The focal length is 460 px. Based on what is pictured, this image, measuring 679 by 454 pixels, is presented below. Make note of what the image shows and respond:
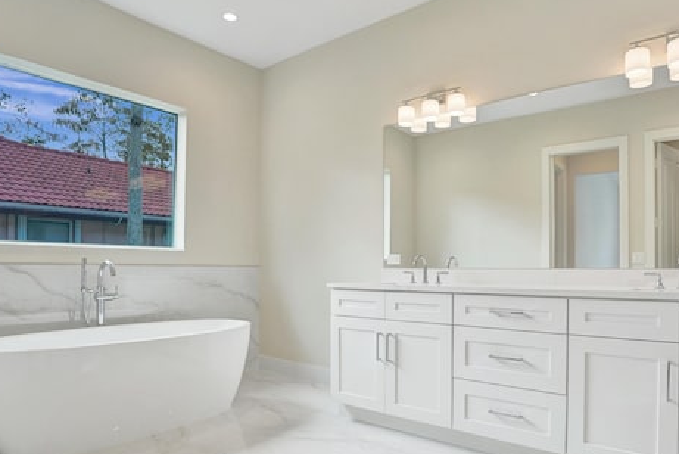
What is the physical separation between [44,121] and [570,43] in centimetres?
344

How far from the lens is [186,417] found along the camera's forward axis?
2.73 metres

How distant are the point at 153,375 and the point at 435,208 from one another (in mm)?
1995

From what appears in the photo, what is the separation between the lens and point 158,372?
2.57 metres

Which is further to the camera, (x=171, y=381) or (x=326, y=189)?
(x=326, y=189)

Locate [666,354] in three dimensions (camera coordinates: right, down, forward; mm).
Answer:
(1306, 507, 1694)

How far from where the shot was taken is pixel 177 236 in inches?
153

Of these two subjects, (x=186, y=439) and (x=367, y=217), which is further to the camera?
(x=367, y=217)

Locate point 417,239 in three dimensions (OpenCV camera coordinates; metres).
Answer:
(0.56, 0.09, 3.21)

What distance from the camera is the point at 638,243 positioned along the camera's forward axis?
2.25 m

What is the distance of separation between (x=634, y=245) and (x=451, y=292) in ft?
3.21

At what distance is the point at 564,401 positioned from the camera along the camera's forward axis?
1.93m

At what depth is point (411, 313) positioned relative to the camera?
8.30 feet

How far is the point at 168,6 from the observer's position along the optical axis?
3512mm

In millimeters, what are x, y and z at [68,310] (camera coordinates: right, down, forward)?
(-1761, 556, 3164)

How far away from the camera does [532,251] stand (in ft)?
8.71

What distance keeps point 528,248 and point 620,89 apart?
99 centimetres

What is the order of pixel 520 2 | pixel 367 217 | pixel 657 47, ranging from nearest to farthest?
1. pixel 657 47
2. pixel 520 2
3. pixel 367 217

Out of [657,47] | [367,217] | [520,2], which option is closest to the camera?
[657,47]

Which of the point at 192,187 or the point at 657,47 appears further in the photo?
the point at 192,187

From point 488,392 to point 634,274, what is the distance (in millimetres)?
977

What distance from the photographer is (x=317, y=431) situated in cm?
264

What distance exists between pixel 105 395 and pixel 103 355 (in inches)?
8.2
